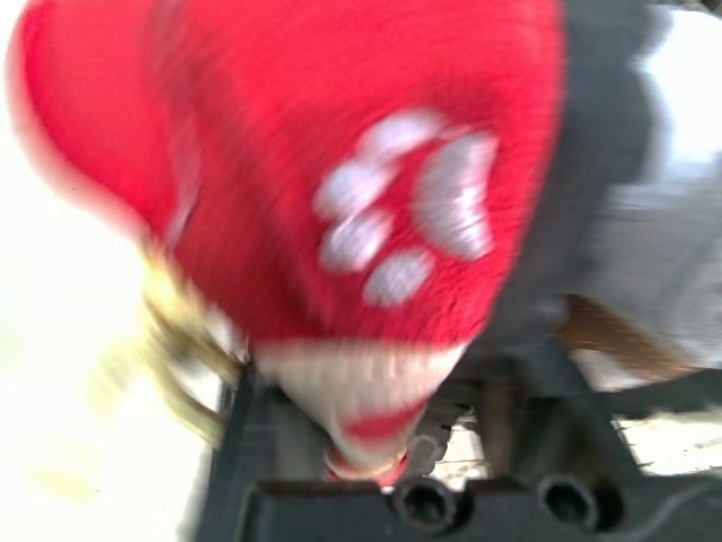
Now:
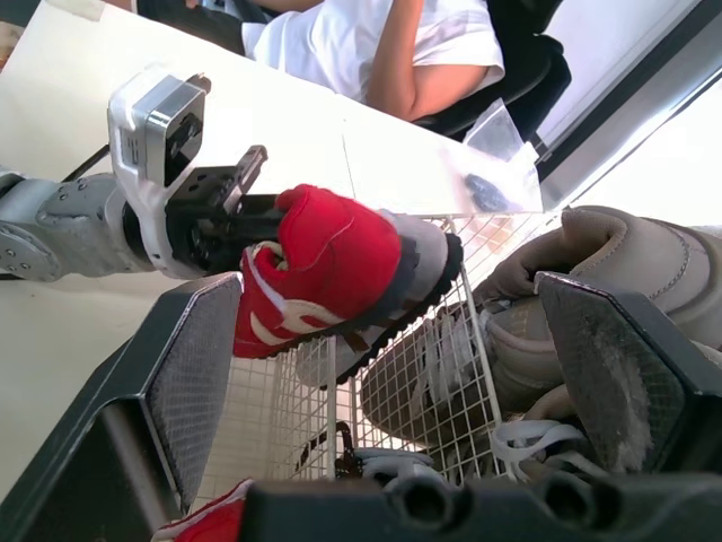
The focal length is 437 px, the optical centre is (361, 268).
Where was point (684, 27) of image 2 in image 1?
out of view
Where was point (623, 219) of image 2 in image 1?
out of view
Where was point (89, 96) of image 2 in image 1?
out of view
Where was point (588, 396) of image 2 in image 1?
on the gripper
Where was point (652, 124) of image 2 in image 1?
out of view
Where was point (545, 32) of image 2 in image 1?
out of view
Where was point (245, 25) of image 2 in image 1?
out of view
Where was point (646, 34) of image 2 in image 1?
out of view
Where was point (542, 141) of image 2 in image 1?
out of view
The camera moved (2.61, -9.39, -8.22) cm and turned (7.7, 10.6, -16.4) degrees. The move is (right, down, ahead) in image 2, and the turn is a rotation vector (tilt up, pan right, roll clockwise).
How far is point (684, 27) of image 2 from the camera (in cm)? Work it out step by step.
In image 1: out of view, so can't triangulate
Estimated depth ≈ 89.2 cm
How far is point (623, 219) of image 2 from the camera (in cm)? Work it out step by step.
In image 1: out of view, so can't triangulate
Estimated depth ≈ 15.9 cm
